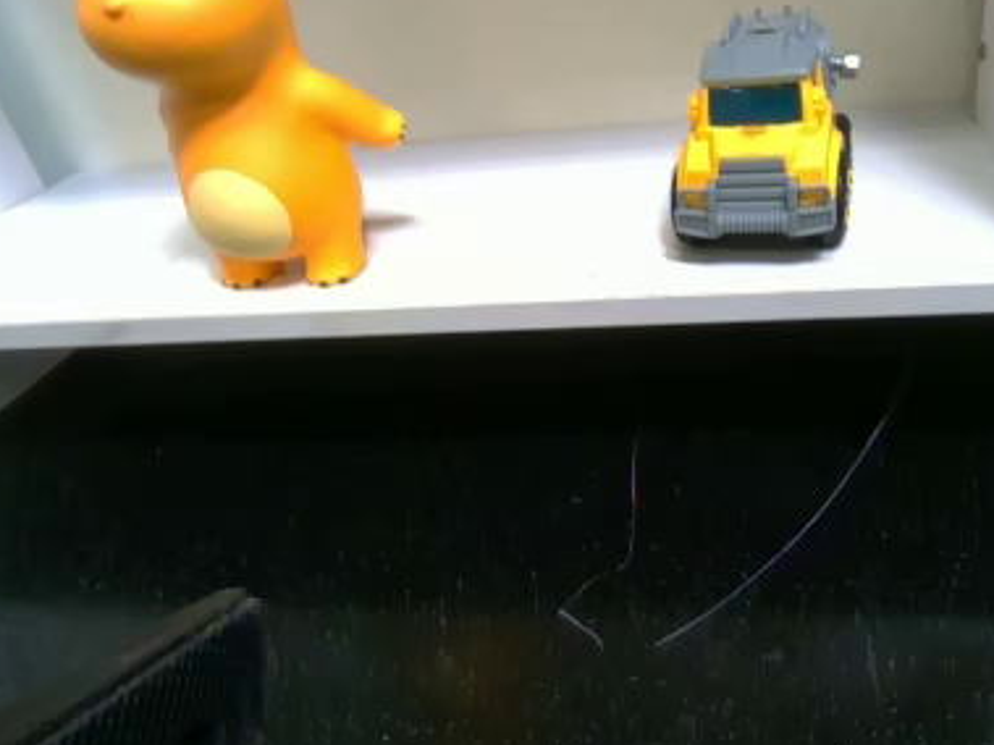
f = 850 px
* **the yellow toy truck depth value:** 284 millimetres.
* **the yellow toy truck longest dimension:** 79 millimetres.
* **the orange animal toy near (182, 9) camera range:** 271 millimetres.
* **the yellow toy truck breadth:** 55 millimetres.
